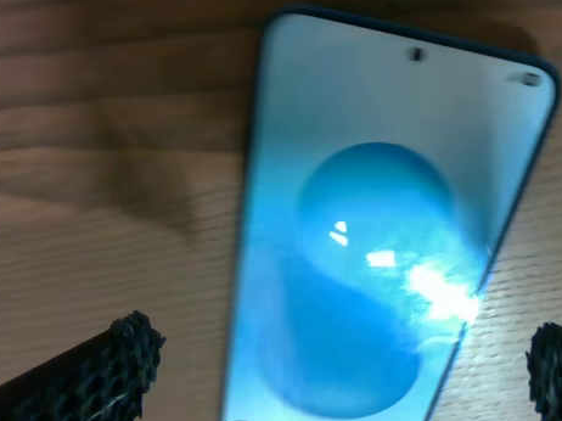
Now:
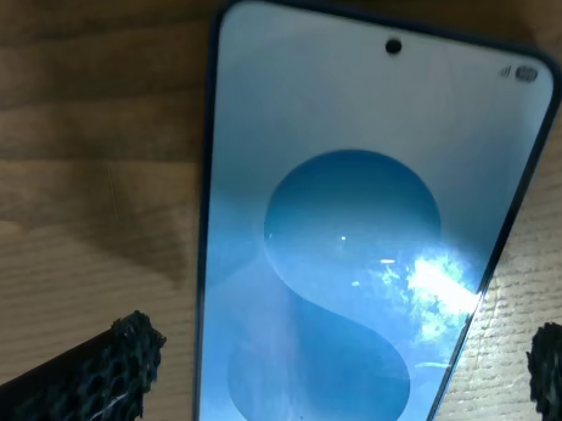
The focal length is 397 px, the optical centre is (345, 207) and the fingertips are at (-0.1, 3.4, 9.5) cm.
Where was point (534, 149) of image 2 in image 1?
[533, 146]
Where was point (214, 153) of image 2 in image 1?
[260, 145]
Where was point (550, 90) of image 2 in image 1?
[550, 94]
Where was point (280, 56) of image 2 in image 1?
[320, 62]
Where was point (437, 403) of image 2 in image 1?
[444, 376]
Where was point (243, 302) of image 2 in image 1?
[277, 275]
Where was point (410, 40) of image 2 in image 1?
[431, 50]
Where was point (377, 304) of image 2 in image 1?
[393, 283]
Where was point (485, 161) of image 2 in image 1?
[492, 155]
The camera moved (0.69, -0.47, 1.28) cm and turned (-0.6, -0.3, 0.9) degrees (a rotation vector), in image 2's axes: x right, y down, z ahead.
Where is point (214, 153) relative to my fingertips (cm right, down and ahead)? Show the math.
Same point in image 1: (260, 145)
Lens distortion: small
Corrected for the turn = (260, 145) rotated by (0.6, 0.3, -0.9) degrees = (261, 142)
Disparity in x = 261 - 214 = 47 px
Pixels from centre = 261 - 345 = -84 px
Depth = (focal length * move right - pixels from centre * move ahead) / disparity = (397 * 0.69 - (-84) * 1.28) / 47 = (273.93 - (-107.52)) / 47 = 381.45 / 47 = 8.1 cm
Right of the camera = (x - centre x) * depth / focal length = (214 - 345) * 8.1 / 397 = -2.7 cm
Down from the camera = (y - centre y) * depth / focal length = (153 - 207) * 8.1 / 397 = -1.1 cm
From the fingertips = (right, down, depth) - fingertips = (-2.7, -1.1, 8.1) - (-0.1, 3.4, 9.5) = (-2.6, -4.5, -1.4) cm
Between the fingers? no
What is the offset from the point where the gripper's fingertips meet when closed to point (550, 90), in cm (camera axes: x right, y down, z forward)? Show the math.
Same point in image 1: (550, 94)
Lens distortion: small
Corrected for the turn = (550, 94) rotated by (0.6, 0.3, -0.9) degrees = (551, 86)
Disparity in y = 86 - 90 = -4 px, too small to triangulate
Depth by eye: about 8.2 cm
Right of the camera = (x - centre x) * depth / focal length = (550 - 345) * 8.2 / 397 = 4.2 cm
Down from the camera = (y - centre y) * depth / focal length = (90 - 207) * 8.2 / 397 = -2.4 cm
From the fingertips = (right, down, depth) - fingertips = (4.2, -2.4, 8.2) - (-0.1, 3.4, 9.5) = (4.3, -5.8, -1.3) cm
Between the fingers? no
